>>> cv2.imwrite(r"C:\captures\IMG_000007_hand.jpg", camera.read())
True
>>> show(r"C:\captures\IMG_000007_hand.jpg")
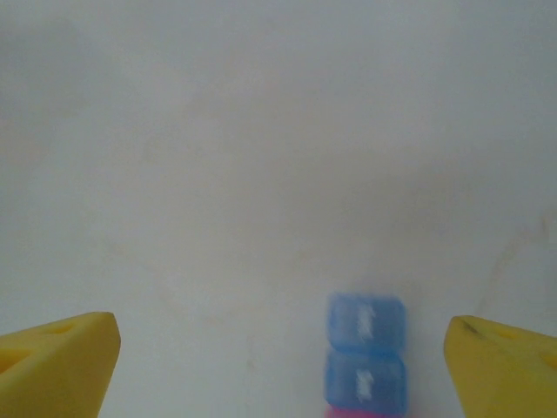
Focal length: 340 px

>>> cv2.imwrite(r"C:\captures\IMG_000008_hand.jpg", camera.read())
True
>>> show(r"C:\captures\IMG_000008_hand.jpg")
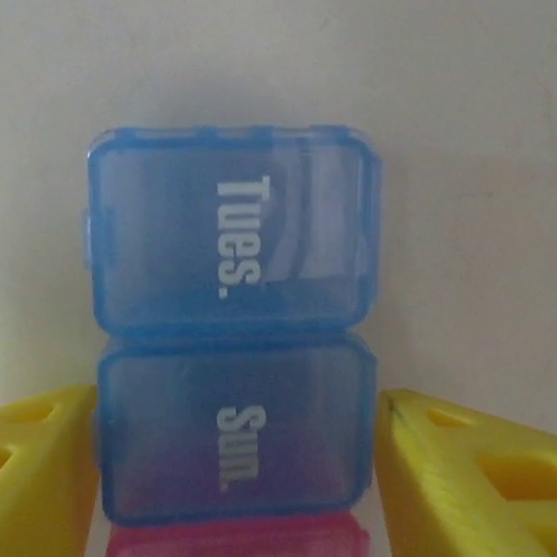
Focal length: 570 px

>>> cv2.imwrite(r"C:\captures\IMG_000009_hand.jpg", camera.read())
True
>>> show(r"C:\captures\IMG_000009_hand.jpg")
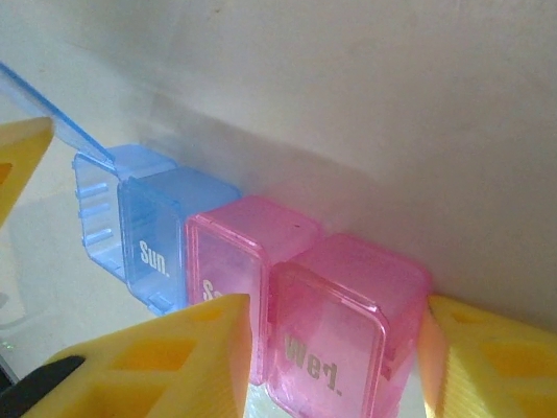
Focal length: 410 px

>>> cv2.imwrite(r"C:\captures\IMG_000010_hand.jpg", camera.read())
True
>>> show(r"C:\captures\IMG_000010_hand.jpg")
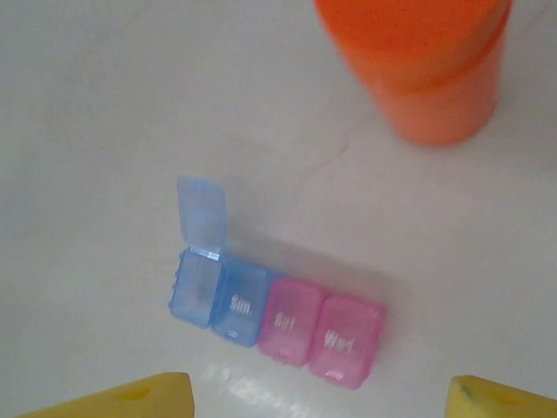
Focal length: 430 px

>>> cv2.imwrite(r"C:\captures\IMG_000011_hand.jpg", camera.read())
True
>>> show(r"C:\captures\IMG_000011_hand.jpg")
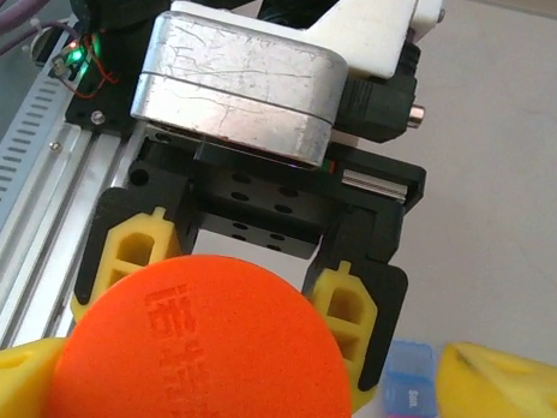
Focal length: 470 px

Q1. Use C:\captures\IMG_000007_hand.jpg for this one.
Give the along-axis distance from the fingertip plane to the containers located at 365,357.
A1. Roughly 5.5 cm ahead of the tips.

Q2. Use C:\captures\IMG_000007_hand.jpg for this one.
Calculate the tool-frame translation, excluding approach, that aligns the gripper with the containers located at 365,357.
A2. Move the gripper 4.4 cm right and 7.6 cm down.

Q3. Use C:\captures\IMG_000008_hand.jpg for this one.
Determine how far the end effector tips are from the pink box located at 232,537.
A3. 1.8 cm from the fingertips.

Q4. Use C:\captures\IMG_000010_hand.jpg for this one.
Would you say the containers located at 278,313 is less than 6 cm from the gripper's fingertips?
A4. no

